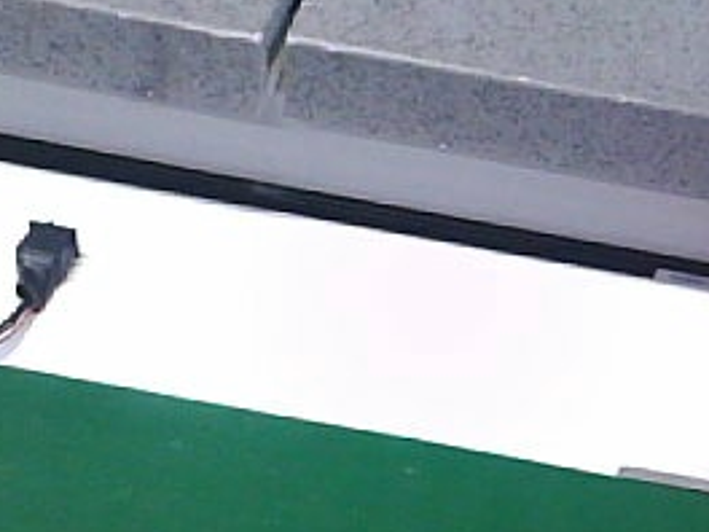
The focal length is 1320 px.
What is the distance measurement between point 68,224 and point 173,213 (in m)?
0.045

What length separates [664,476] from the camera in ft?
1.341

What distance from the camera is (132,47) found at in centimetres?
54.3

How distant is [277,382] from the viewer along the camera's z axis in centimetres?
52.2

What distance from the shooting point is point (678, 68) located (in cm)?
53.2

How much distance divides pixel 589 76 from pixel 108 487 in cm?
25.5

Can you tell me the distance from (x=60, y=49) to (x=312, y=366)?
0.548ft

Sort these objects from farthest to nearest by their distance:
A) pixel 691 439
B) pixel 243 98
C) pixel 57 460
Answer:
pixel 243 98, pixel 691 439, pixel 57 460

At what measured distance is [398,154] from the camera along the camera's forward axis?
56.6 centimetres

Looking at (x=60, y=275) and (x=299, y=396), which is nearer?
(x=299, y=396)

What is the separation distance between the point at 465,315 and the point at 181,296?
0.392 ft

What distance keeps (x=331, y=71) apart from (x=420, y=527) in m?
0.214

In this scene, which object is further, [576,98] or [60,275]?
[60,275]

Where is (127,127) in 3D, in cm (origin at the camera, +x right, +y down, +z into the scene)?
(-10.0, -6.1, 58.9)

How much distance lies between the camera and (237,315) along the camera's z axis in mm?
548

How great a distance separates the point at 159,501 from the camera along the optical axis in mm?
388

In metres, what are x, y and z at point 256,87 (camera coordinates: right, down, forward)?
(-0.040, -0.073, 0.544)

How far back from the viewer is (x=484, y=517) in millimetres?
391

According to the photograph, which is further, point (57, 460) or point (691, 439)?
point (691, 439)

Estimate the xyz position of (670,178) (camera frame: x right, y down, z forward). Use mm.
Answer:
(128, -35, 532)

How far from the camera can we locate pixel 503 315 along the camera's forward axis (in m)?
0.558

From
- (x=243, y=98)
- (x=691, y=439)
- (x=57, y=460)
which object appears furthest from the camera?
(x=243, y=98)

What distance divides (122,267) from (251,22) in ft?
0.384
